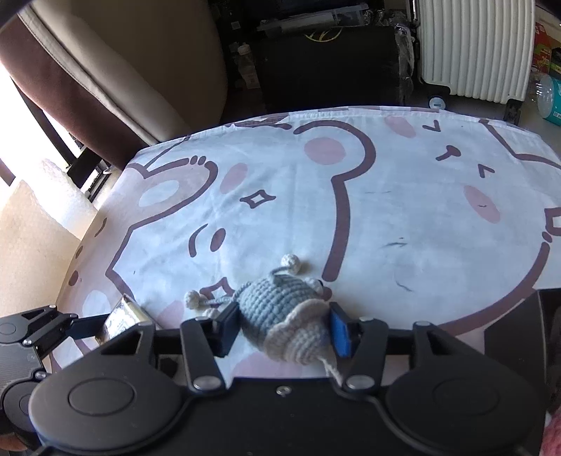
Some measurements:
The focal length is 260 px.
Give me the range from the camera to pixel 151,306. Use a full sentence. The scene depth at pixel 151,306 is 21.2 cm.
How far does pixel 410,77 lie from the point of view of this shot? Use a full sentence. By my estimate, pixel 410,77 is 49.9 cm from the camera.
Estimate depth: pixel 383,60. Use a full sentence. Measured from the camera, pixel 383,60 is 45.8 cm away.
the depth at pixel 433,314? Use a full sentence. In this image, the depth of pixel 433,314 is roughly 15.5 cm.
Pixel 375,295 is how far from the camera? Use a full sentence. The scene depth at pixel 375,295 is 17.4 cm.
whats closer to the camera pixel 409,135 or pixel 284,47
Use a full sentence. Comparing pixel 409,135 and pixel 284,47, the smaller distance from the camera belongs to pixel 409,135.
Judging from the image, how far is pixel 375,295 from pixel 151,306? Use a full sentence. From pixel 375,295 to pixel 151,306 it is 19.2 cm.
In the actual world, pixel 383,60 is how far from pixel 433,314? Use a full sentence. Taking depth into account, pixel 383,60 and pixel 433,314 are 56.8 cm apart.
